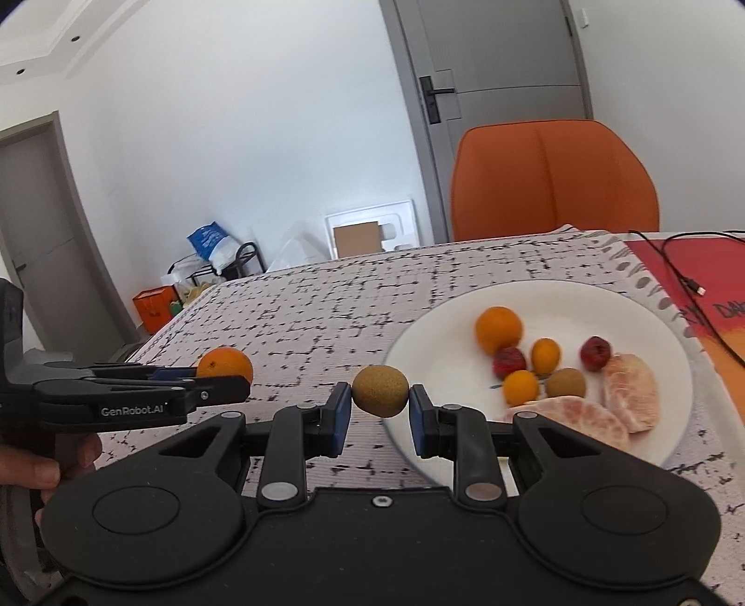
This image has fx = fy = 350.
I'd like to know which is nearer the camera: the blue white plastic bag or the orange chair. orange chair
